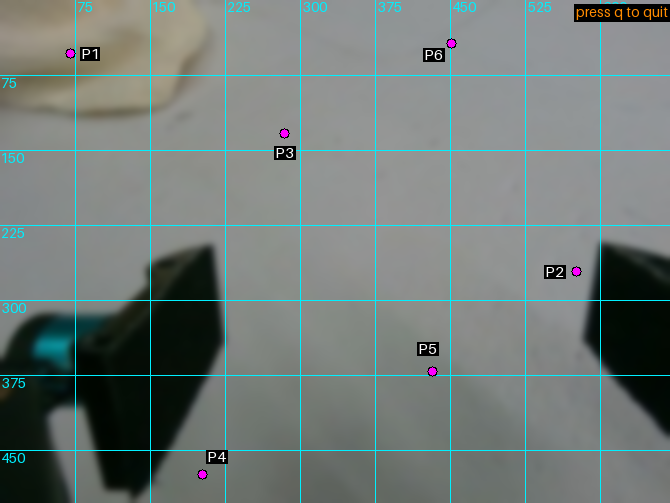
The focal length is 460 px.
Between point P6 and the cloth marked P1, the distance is 0.209m.
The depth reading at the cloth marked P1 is 0.246m.
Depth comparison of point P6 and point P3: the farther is point P6.
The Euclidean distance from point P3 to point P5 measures 0.134m.
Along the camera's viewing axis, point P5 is 0.137m out.
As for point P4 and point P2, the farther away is point P2.
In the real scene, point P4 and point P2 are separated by 0.135m, point to point.
